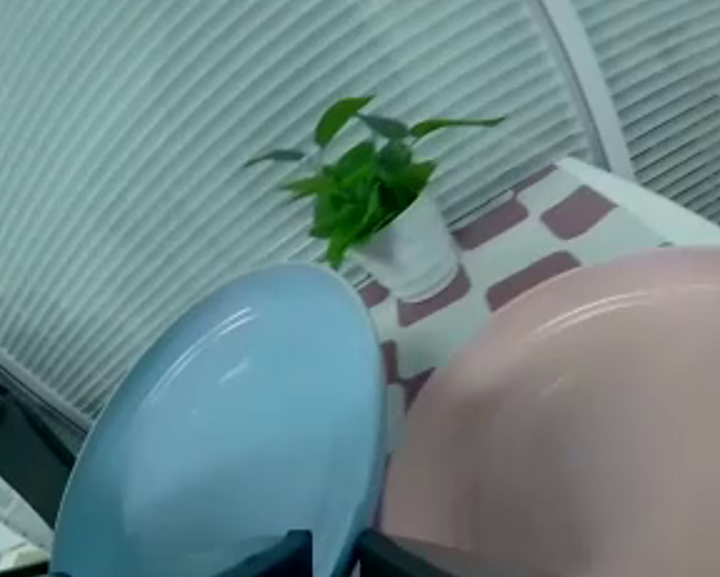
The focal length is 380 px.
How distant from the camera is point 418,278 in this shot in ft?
1.24

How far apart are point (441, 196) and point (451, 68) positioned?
0.16 meters

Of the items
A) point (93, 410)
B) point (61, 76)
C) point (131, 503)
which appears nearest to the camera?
point (131, 503)

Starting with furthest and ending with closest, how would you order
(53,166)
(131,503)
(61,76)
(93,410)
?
(93,410)
(53,166)
(61,76)
(131,503)

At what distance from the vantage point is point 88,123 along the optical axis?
43.3 centimetres

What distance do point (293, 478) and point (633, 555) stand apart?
0.16 meters

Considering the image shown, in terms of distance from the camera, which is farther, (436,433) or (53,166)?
(53,166)

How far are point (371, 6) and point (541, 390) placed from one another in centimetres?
44.1

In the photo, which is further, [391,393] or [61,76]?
[61,76]

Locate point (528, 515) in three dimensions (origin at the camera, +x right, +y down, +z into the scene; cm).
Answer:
(9.0, 11.5, 16.7)

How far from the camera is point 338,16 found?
0.40 metres

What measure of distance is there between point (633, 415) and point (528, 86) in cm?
42.3

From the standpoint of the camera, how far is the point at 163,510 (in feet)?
0.59

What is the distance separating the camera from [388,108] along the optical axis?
45.6cm

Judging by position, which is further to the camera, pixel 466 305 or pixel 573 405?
pixel 466 305

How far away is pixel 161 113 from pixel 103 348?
0.44 m

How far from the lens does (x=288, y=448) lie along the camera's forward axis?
16.3 cm

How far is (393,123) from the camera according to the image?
0.39 m

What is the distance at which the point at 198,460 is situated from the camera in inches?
7.57

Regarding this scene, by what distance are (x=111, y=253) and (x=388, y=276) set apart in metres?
0.44

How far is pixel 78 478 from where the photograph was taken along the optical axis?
0.615 ft

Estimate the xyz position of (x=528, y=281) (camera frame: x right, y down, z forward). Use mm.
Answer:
(149, -9, 324)

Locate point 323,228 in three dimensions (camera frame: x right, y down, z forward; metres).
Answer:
(-0.035, -0.060, 0.373)
